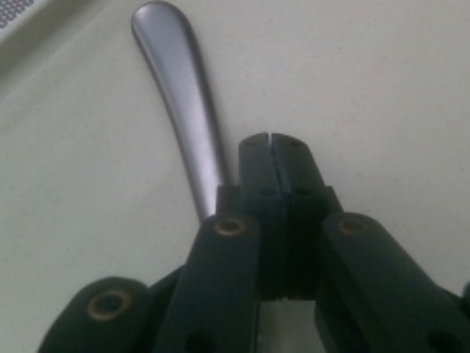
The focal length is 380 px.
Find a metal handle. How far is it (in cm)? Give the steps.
Pixel: (181, 93)
Edges: (168, 113), (211, 98)
Apparent size = √((211 − 168)² + (113 − 98)²) = 46 px
True size ≈ 1.4 cm
Depth = focal length × true size / apparent size = 380 × 1.4 / 46 = 11.6 cm
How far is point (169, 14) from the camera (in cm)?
13.0
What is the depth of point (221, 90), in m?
0.124
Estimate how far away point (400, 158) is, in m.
0.117
